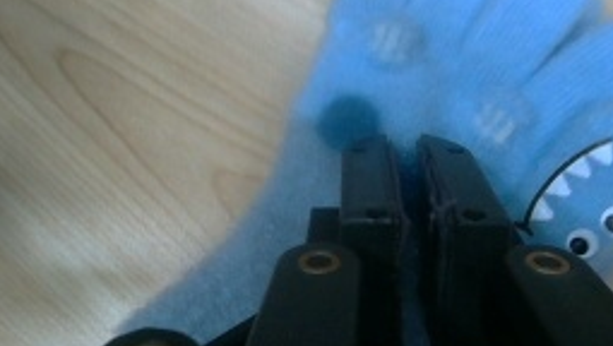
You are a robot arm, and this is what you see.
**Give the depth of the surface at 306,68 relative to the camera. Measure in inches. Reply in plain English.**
The depth is 5.5 inches.

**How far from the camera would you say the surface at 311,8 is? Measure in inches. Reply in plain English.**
Close to 5.7 inches.

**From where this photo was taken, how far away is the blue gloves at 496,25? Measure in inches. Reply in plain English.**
I'd estimate 3.8 inches.

